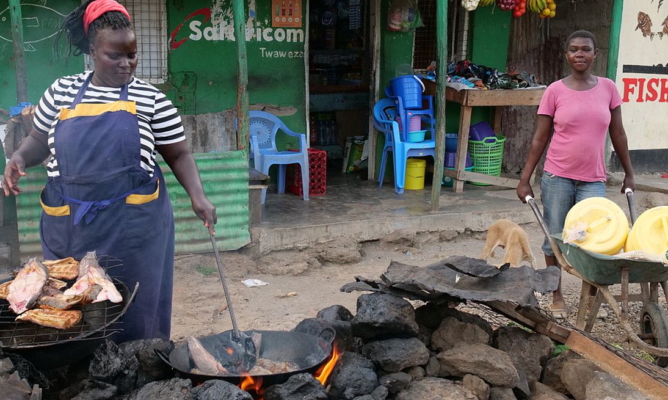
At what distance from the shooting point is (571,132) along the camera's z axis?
5236 millimetres

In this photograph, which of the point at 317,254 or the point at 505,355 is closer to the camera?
the point at 505,355

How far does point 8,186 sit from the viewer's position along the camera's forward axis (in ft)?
11.6

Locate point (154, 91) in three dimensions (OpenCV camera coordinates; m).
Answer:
(-0.87, -0.53, 3.69)

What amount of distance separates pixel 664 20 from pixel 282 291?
778 centimetres

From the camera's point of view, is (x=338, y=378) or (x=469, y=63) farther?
(x=469, y=63)

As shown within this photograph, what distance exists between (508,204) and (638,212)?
72.8 inches

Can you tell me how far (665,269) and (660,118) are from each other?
7.85m

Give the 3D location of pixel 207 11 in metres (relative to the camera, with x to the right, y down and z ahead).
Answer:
(-1.47, -2.20, 8.82)

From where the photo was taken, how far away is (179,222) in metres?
7.23

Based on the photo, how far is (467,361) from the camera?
3800mm

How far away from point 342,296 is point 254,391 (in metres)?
3.07

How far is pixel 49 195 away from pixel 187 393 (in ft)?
3.96

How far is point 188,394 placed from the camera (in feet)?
10.5

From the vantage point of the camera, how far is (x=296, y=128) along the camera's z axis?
9.58 m

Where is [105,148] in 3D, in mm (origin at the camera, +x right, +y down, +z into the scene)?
(-1059, -241, 3515)

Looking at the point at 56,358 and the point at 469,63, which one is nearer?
the point at 56,358

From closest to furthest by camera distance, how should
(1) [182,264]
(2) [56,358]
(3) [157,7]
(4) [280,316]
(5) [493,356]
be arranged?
(2) [56,358], (5) [493,356], (4) [280,316], (1) [182,264], (3) [157,7]

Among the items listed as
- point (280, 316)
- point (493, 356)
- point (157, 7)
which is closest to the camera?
point (493, 356)

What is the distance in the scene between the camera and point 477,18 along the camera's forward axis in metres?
10.3

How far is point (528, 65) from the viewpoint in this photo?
1091 centimetres

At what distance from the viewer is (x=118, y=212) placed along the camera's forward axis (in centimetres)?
362

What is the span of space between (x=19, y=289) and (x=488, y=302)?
89.4 inches
